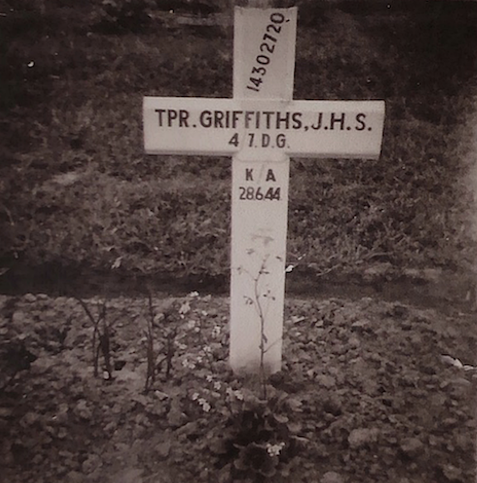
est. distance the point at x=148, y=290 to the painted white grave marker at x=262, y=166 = 1.2 ft.
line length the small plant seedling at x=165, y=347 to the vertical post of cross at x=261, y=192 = 1.3 ft.
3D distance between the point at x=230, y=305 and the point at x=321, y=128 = 1.4 ft.
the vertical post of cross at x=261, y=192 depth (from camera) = 8.2 ft.
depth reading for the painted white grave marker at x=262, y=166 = 8.2 ft.
